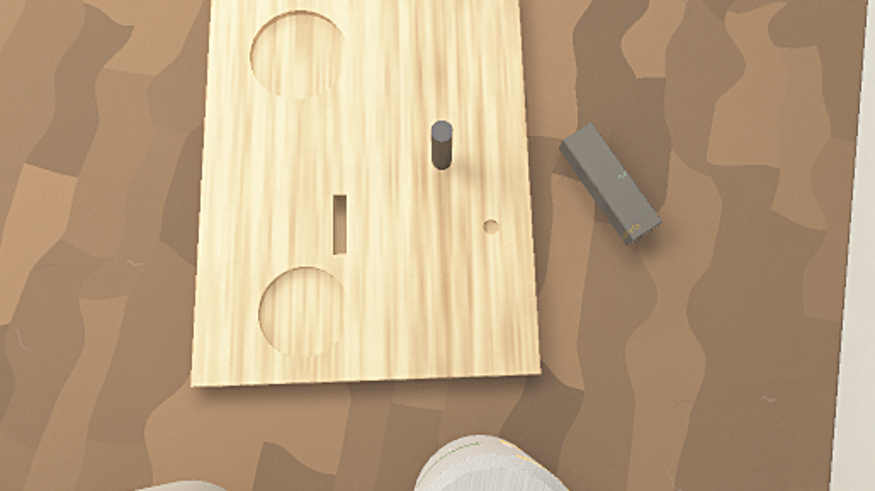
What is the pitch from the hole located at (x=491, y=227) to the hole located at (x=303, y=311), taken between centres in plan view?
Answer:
10cm.
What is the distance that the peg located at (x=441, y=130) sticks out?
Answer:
5cm.
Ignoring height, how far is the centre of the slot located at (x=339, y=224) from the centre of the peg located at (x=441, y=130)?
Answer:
6cm.
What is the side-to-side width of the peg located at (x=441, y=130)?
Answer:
1cm.
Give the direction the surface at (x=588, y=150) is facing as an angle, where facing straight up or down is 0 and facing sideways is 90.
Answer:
0°.
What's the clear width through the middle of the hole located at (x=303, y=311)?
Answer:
5cm.
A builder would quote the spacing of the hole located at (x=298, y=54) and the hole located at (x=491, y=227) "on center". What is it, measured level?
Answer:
14cm.
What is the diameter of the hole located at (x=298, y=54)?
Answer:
5cm.
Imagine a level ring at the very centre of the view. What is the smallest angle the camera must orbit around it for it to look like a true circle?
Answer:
10°.
